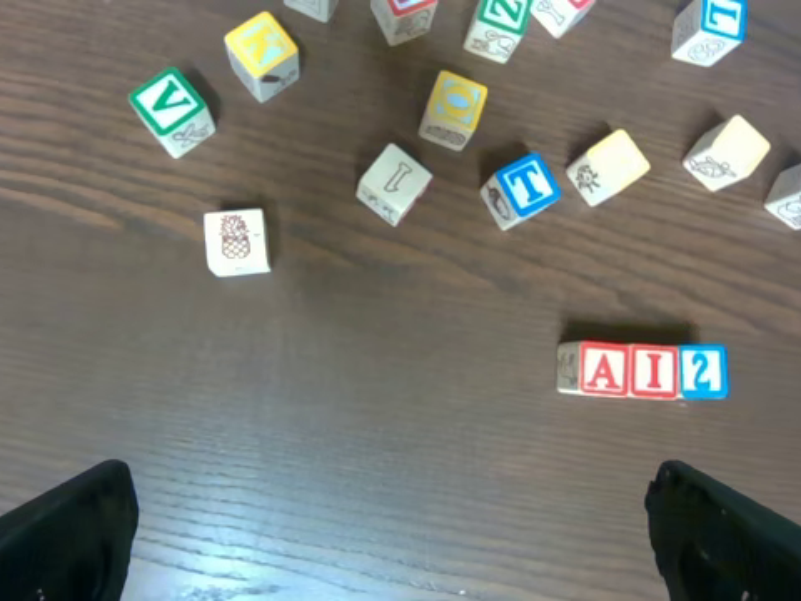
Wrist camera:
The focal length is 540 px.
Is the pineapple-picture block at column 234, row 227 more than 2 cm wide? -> Yes
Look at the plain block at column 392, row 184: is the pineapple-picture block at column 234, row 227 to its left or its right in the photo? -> Left
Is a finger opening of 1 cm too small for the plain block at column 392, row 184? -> Yes
